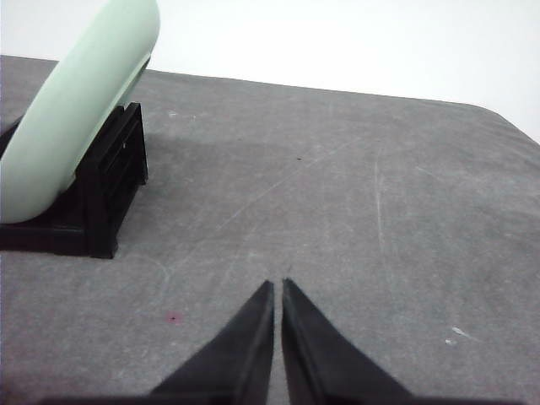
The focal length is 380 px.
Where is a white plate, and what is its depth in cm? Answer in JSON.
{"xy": [93, 80], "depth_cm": 20.5}
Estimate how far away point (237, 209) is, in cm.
35.3
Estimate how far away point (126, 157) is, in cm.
31.9
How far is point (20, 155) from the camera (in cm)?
19.7
